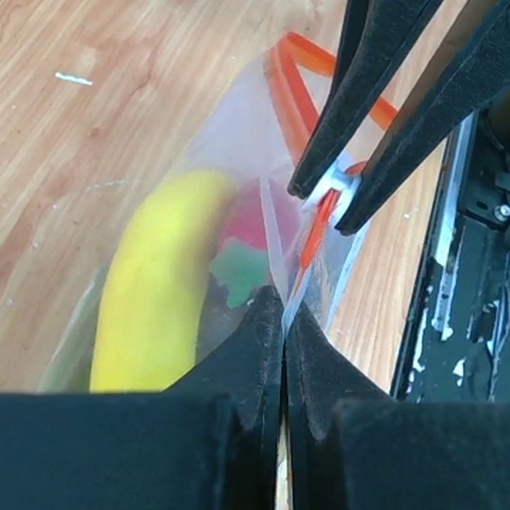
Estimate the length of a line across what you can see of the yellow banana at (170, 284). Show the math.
Real size ≈ 3.5 cm
Endpoints: (109, 270), (204, 293)
Apparent size = √((204 − 109)² + (293 − 270)²) = 98 px
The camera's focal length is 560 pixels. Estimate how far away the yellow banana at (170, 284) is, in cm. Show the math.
Distance from the camera = focal length × real size / apparent size = 560 × 3.5 / 98 = 20.0 cm
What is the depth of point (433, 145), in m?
0.118
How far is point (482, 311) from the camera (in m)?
0.429
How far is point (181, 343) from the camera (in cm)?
18.7
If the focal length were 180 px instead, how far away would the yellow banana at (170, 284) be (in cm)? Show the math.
Distance from the camera = focal length × real size / apparent size = 180 × 3.5 / 98 = 6.4 cm
